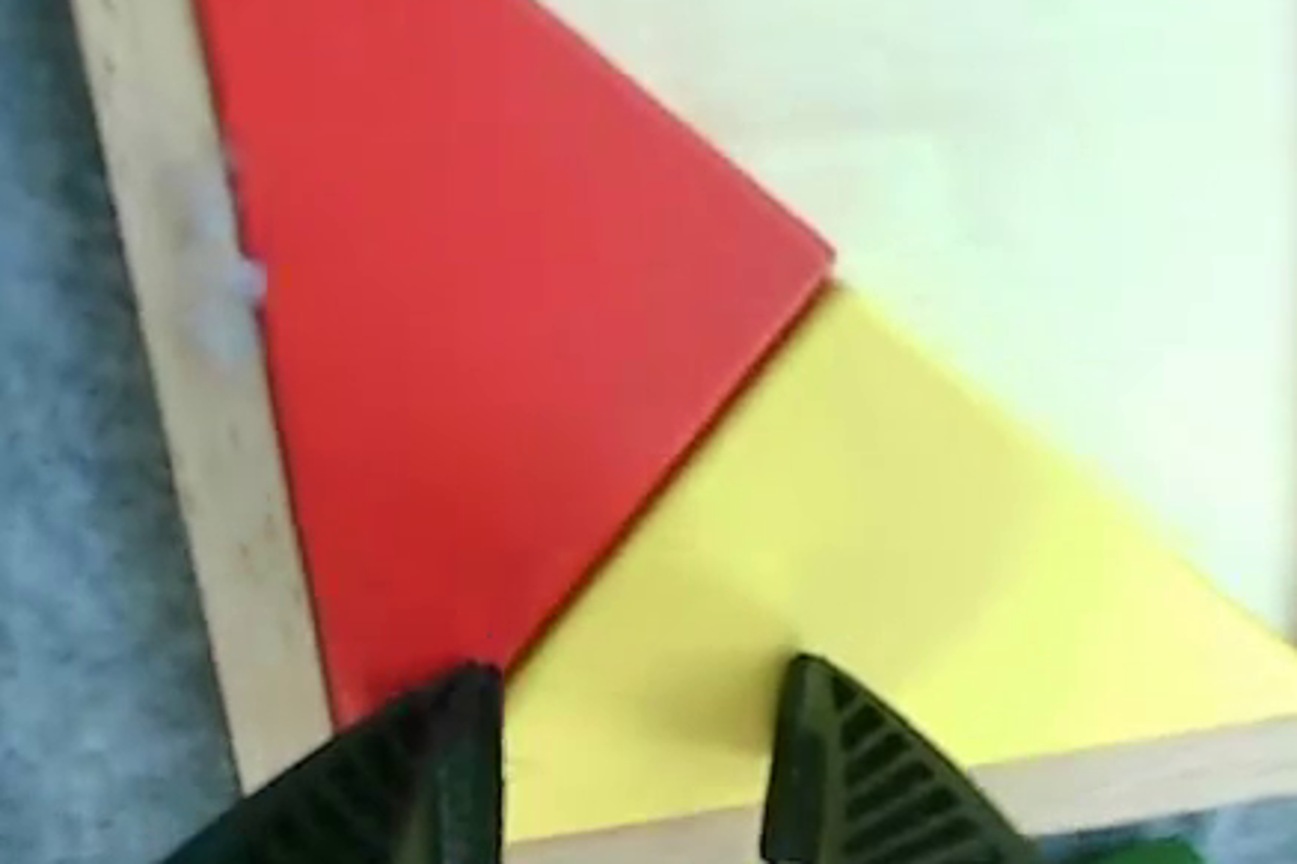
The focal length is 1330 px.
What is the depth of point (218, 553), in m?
0.116
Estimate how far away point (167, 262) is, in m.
0.107
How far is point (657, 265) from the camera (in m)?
0.111
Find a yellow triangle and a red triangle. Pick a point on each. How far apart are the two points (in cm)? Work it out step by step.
Yellow triangle: at (865, 515), depth ≈ 11.9 cm
Red triangle: at (529, 283), depth ≈ 11.0 cm
Difference across the image ≈ 3.5 cm
Depth difference = 11.9 - 11.0 = 0.9 cm
Straight-line distance = √(difference across the image² + depth difference²) = √(3.5² + 0.9²) = 3.6 cm
